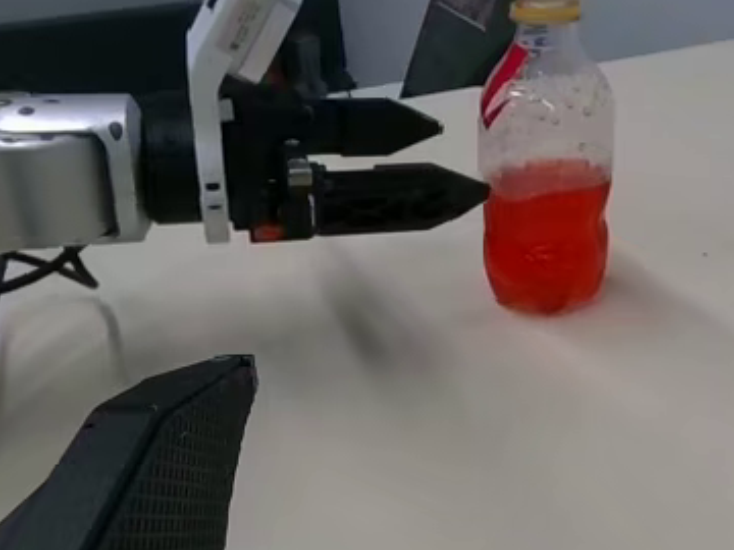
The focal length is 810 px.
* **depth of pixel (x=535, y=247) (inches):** 15.4
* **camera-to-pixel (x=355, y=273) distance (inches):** 18.4
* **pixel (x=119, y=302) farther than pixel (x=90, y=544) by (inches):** 16.0
